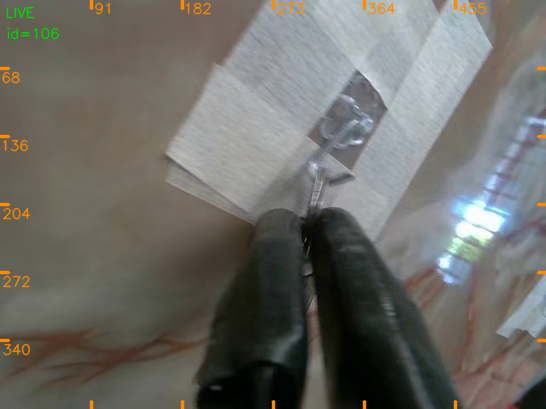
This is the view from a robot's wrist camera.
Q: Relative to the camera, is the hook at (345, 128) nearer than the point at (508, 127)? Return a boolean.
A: true
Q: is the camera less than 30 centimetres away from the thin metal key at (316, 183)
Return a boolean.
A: true
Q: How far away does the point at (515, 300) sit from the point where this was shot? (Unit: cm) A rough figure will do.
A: 26 centimetres
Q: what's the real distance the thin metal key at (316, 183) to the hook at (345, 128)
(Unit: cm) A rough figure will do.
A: 2 centimetres
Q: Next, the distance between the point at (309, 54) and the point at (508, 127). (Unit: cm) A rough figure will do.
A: 12 centimetres
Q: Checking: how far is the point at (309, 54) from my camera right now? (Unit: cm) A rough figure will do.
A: 10 centimetres
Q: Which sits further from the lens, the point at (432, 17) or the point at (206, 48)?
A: the point at (432, 17)
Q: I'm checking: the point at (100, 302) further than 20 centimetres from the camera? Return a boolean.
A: false
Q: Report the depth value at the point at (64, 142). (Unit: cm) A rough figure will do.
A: 8 centimetres
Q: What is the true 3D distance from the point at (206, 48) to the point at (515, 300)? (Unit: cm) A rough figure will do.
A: 30 centimetres
